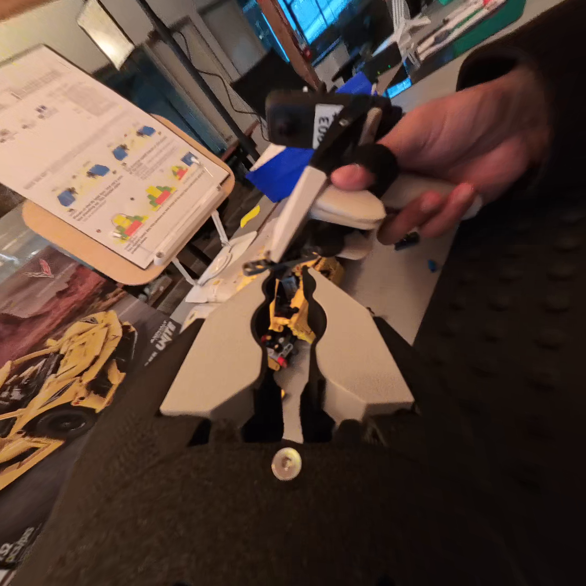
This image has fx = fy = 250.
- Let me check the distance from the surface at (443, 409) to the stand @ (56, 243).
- Close to 57.8 cm.
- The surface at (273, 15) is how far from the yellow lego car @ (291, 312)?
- roughly 476.9 cm
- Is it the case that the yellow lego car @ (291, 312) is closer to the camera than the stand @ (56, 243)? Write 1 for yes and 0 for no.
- 1
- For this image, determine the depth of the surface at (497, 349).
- Roughly 13.6 cm from the viewpoint.
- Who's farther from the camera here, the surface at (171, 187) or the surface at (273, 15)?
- I think the surface at (273, 15).
